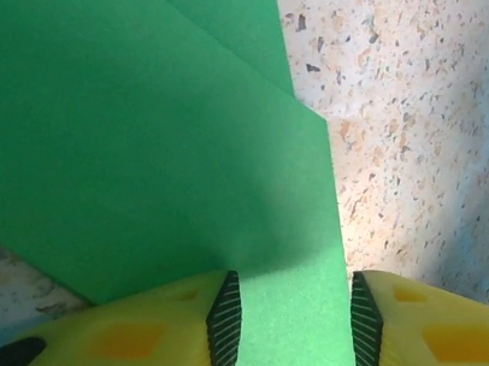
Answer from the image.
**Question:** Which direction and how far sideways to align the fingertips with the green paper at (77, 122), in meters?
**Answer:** left by 0.032

